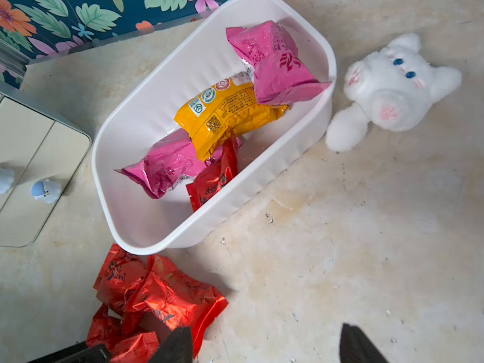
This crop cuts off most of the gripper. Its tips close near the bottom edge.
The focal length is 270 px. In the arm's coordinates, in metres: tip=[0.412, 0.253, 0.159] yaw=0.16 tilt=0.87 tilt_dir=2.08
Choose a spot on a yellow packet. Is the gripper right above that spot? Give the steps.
Yellow packet: at (223, 113)
Spot straight below the gripper: (320, 313)
Error right in the image ~ -0.066 m
Error up in the image ~ 0.160 m
Image right, in the arm's axes = (cos(yaw), sin(yaw)) = (cos(0.16), sin(0.16)) = (0.987, 0.159)
Image up, in the arm's axes = (-sin(yaw), cos(yaw)) = (-0.159, 0.987)
Move = error right * image right + error up * image up = -0.066 * (0.987, 0.159) + 0.160 * (-0.159, 0.987) = (-0.091, 0.147) m
Target = tip + move = (0.412, 0.253) + (-0.091, 0.147) = (0.321, 0.400) m
Length of the move = sqrt((-0.091)**2 + 0.147**2) = 0.173 m
Lined up (within 0.02 m)? 0.173 >= 0.02, so no
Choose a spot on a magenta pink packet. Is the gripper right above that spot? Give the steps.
Magenta pink packet: at (286, 84)
Spot straight below the gripper: (320, 313)
Error right in the image ~ 0.002 m
Error up in the image ~ 0.149 m
Image right, in the arm's axes = (cos(yaw), sin(yaw)) = (cos(0.16), sin(0.16)) = (0.987, 0.159)
Image up, in the arm's axes = (-sin(yaw), cos(yaw)) = (-0.159, 0.987)
Move = error right * image right + error up * image up = 0.002 * (0.987, 0.159) + 0.149 * (-0.159, 0.987) = (-0.022, 0.147) m
Target = tip + move = (0.412, 0.253) + (-0.022, 0.147) = (0.390, 0.400) m
Length of the move = sqrt((-0.022)**2 + 0.147**2) = 0.149 m
Lined up (within 0.02 m)? 0.149 >= 0.02, so no
